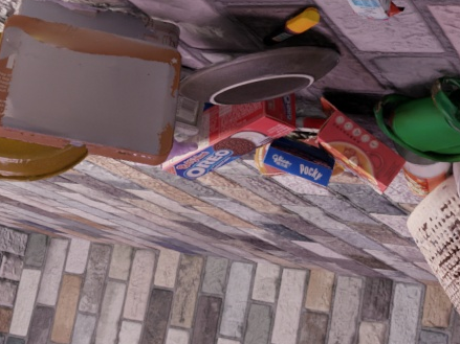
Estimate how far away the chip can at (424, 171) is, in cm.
124.1
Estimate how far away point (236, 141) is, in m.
1.190
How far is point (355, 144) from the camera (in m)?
1.155
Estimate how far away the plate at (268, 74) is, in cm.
101.5
